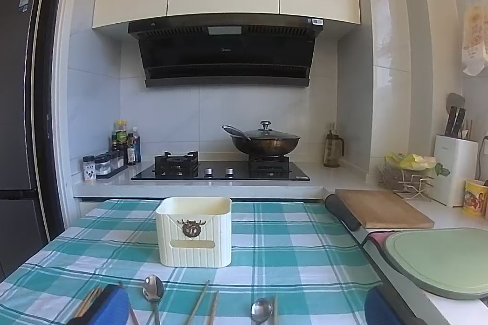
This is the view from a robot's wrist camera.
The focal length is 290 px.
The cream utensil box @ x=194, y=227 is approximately 15.8 centimeters in width.
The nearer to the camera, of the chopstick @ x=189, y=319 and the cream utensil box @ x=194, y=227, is the chopstick.
